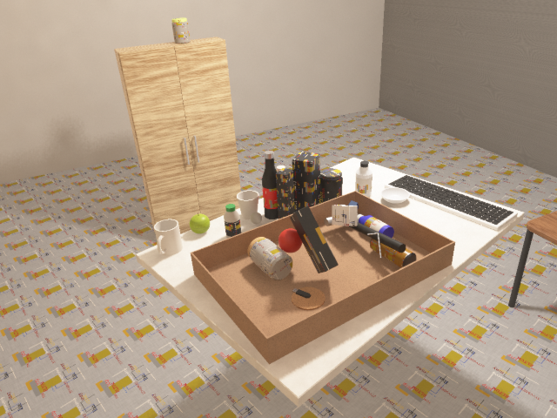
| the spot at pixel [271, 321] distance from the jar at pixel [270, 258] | 18 centimetres |
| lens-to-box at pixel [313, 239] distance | 114 centimetres |
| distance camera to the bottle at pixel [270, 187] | 146 centimetres |
